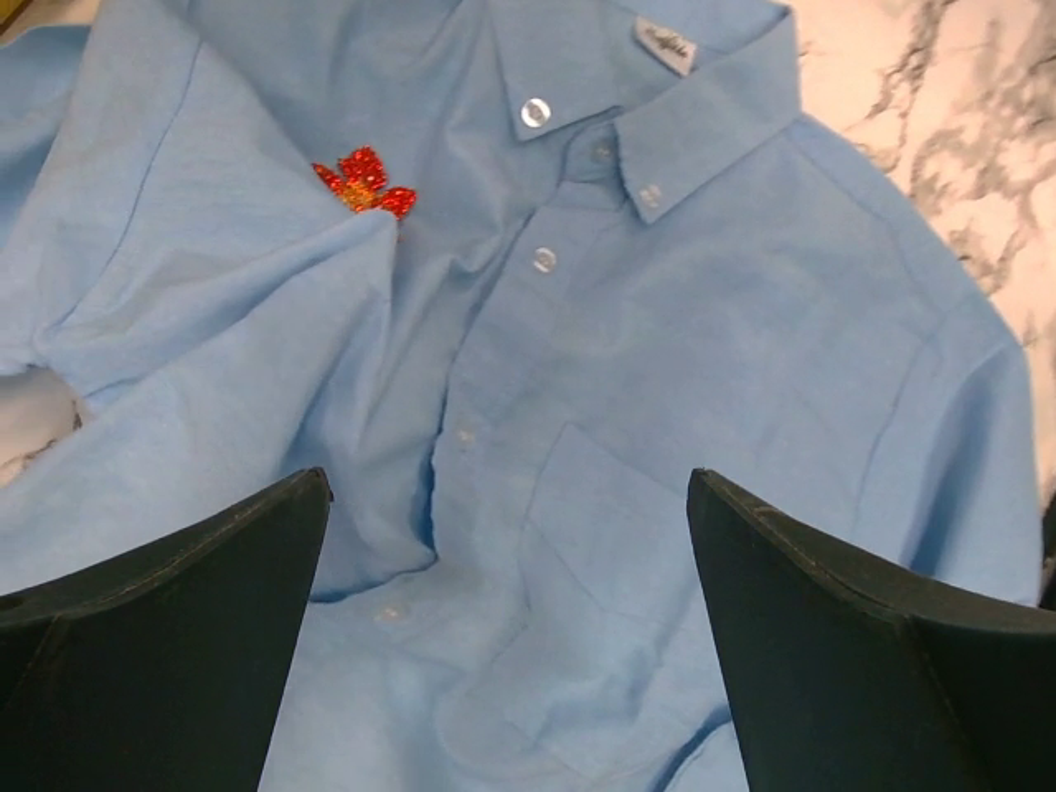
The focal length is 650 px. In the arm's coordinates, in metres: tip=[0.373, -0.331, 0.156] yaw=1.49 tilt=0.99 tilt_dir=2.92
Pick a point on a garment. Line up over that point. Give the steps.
Garment: pixel (650, 279)
Where the gripper would land: (465, 479)
Gap right in the image: about 0.085 m
Gap up in the image: about 0.088 m
Image right, in the arm's axes = (cos(yaw), sin(yaw)) = (cos(1.49), sin(1.49)) = (0.081, 0.997)
Image up, in the arm's axes = (-sin(yaw), cos(yaw)) = (-0.997, 0.081)
Move = gap right * image right + gap up * image up = 0.085 * (0.081, 0.997) + 0.088 * (-0.997, 0.081) = (-0.081, 0.092) m
New position = tip + move = (0.373, -0.331) + (-0.081, 0.092) = (0.292, -0.239) m
Length of the move = sqrt((-0.081)^2 + 0.092^2) = 0.123 m
Lined up before moving (within 0.02 m)? 0.123 >= 0.02, so no
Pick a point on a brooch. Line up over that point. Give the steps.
Brooch: pixel (360, 190)
Where the gripper would land: (465, 479)
Gap right in the image: about -0.041 m
Gap up in the image: about 0.118 m
Image right, in the arm's axes = (cos(yaw), sin(yaw)) = (cos(1.49), sin(1.49)) = (0.081, 0.997)
Image up, in the arm's axes = (-sin(yaw), cos(yaw)) = (-0.997, 0.081)
Move = gap right * image right + gap up * image up = -0.041 * (0.081, 0.997) + 0.118 * (-0.997, 0.081) = (-0.121, -0.031) m
New position = tip + move = (0.373, -0.331) + (-0.121, -0.031) = (0.252, -0.362) m
Length of the move = sqrt((-0.121)^2 + (-0.031)^2) = 0.125 m
Lined up before moving (within 0.02 m)? 0.125 >= 0.02, so no
